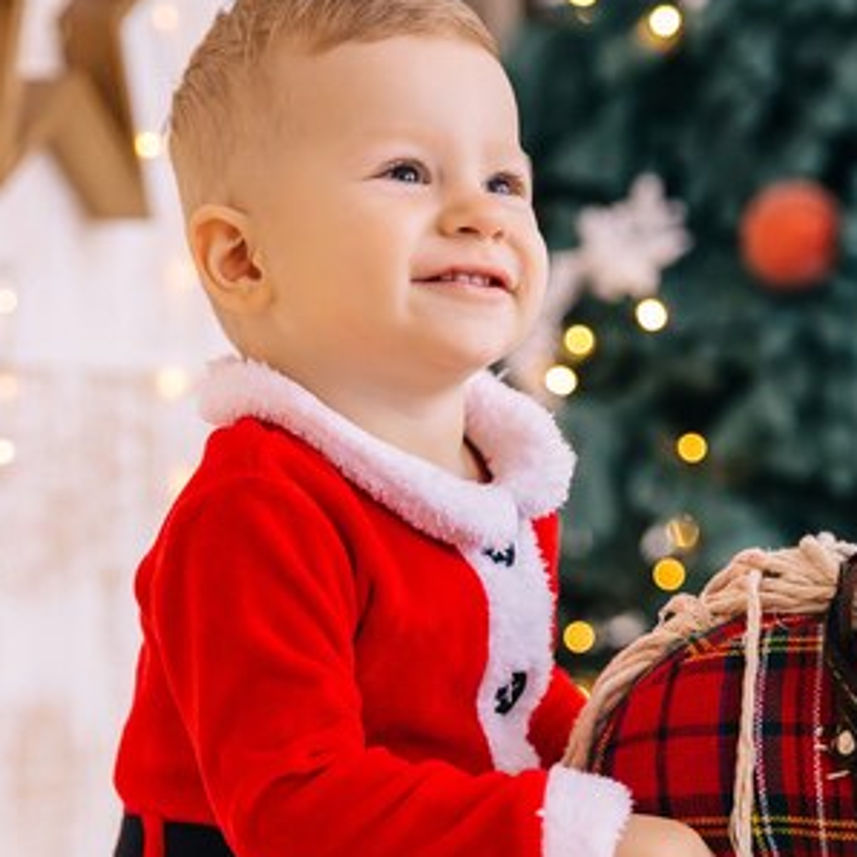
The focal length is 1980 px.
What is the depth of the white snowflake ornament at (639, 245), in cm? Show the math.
Opposite edges: (641, 176), (640, 300)
True span: about 18.4 cm
Span in the image = sqrt((641 - 640)^2 + (300 - 176)^2) = 124 px
Distance = focal length * true span / span in the image = 1980 * 18.4 / 124 = 293.8 cm
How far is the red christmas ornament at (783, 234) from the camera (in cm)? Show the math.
Opposite edges: (789, 181), (789, 289)
True span: about 13.9 cm
Span in the image = 289 - 181 = 108 px
Distance = focal length * true span / span in the image = 1980 * 13.9 / 108 = 254.8 cm
